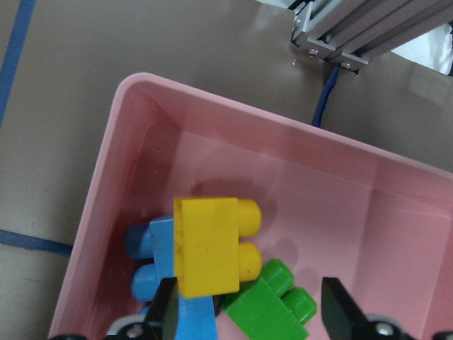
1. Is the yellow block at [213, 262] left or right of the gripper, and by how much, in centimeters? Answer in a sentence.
Centering the tool tip on the yellow block at [213, 262] calls for a sideways translation of 2.3 cm to the left.
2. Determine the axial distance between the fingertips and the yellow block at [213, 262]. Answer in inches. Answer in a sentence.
The forward distance from the fingertips along the tool axis to the yellow block at [213, 262] is 2.1 in.
